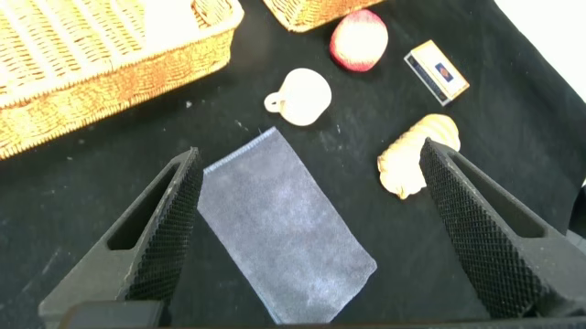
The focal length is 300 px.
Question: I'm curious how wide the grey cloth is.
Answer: I'd say 0.112 m.

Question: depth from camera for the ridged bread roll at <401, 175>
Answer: The depth is 0.338 m.

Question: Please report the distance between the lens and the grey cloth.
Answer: Maybe 0.274 m.

